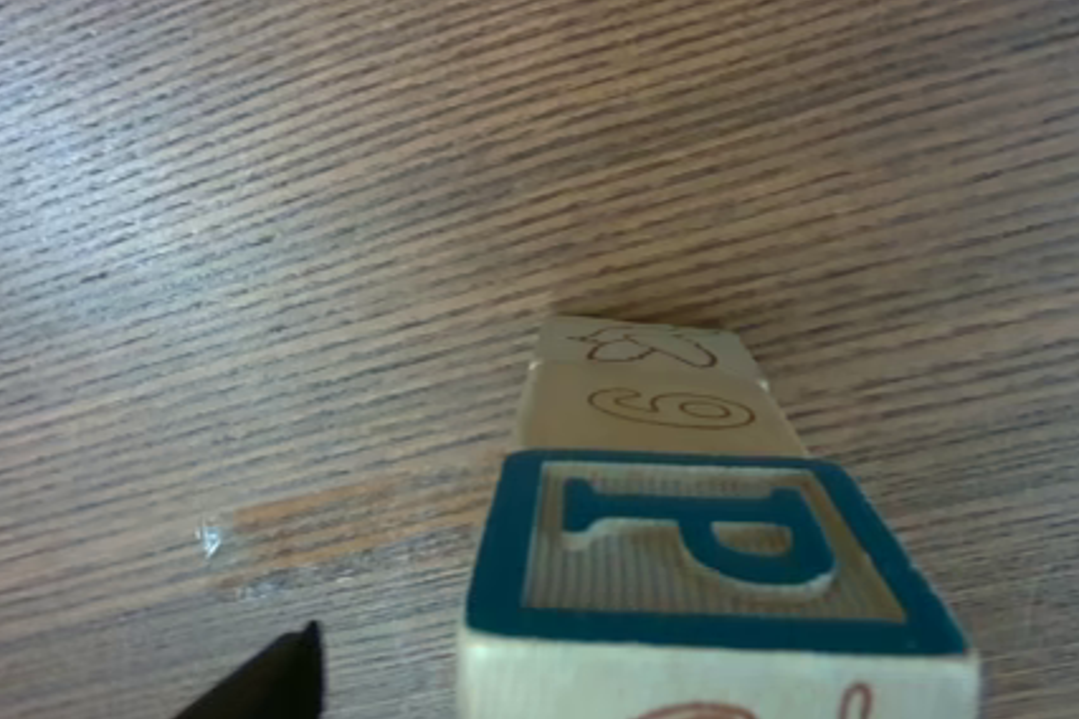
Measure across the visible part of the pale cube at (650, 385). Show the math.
Real span ≈ 3.0 cm
Edges: (524, 380), (772, 391)
Span in the image = sqrt((772 - 524)^2 + (391 - 380)^2) = 248 px
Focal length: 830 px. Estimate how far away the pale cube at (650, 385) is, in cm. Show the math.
Depth = focal length * real span / span in the image = 830 * 3.0 / 248 = 10.0 cm
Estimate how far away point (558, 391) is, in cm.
9.4
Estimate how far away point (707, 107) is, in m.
0.12
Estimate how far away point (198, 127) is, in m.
0.13
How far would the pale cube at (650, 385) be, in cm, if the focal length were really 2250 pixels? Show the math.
Depth = focal length * real span / span in the image = 2250 * 3.0 / 248 = 27.2 cm
